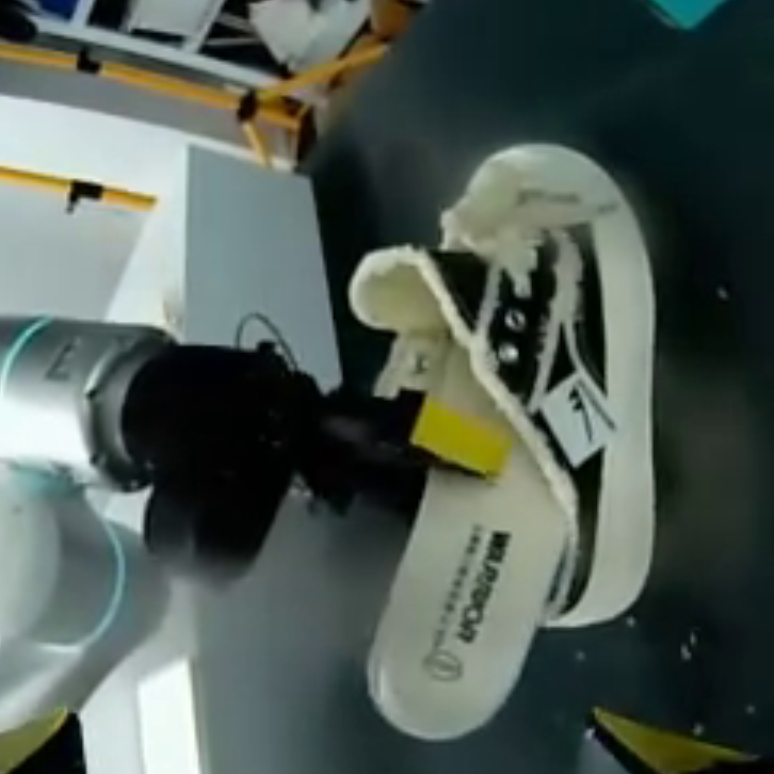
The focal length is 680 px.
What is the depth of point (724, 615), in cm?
25.7
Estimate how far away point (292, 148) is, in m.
2.23
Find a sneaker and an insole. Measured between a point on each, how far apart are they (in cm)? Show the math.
Sneaker: at (535, 283), depth ≈ 28.7 cm
Insole: at (484, 548), depth ≈ 27.3 cm
Offset in the image plane ≈ 12.2 cm
Depth offset = 28.7 − 27.3 = 1.4 cm
Distance = √(offset in the image plane² + depth offset²) = √(12.2² + 1.4²) = 12.3 cm
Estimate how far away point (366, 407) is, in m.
0.30
